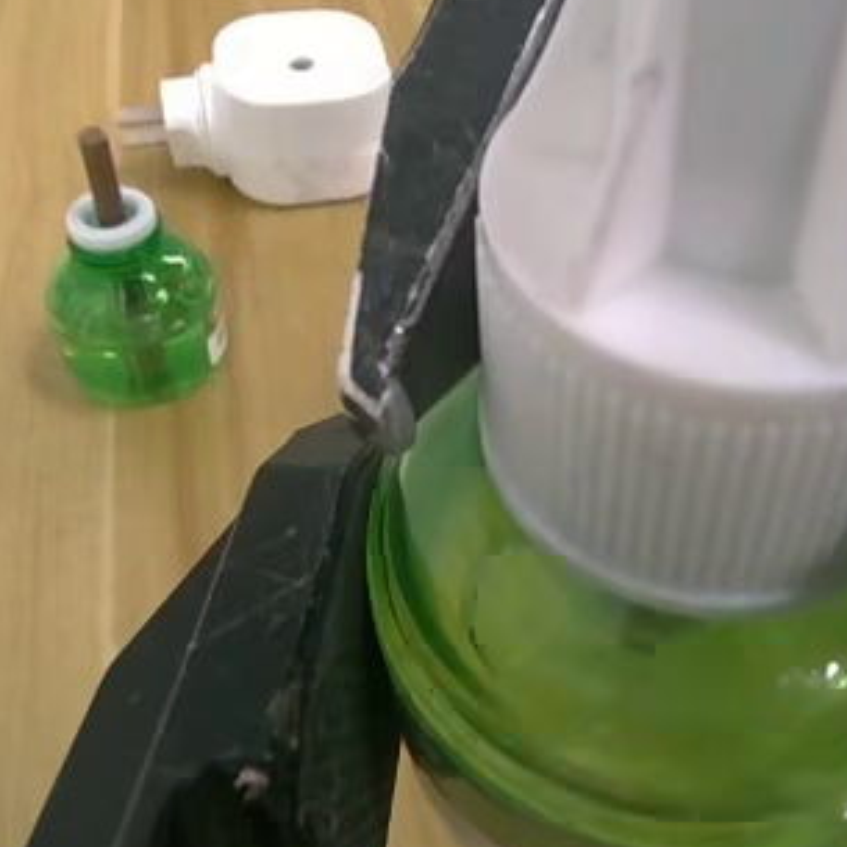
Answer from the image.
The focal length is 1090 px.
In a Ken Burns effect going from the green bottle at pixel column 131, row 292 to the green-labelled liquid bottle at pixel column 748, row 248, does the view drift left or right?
right

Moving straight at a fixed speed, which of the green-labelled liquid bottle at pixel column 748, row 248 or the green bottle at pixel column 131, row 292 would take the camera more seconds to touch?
the green bottle

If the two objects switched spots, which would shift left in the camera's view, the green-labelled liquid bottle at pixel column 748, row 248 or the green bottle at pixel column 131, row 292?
the green-labelled liquid bottle

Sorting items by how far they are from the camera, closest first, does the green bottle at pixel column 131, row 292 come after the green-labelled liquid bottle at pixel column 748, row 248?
yes

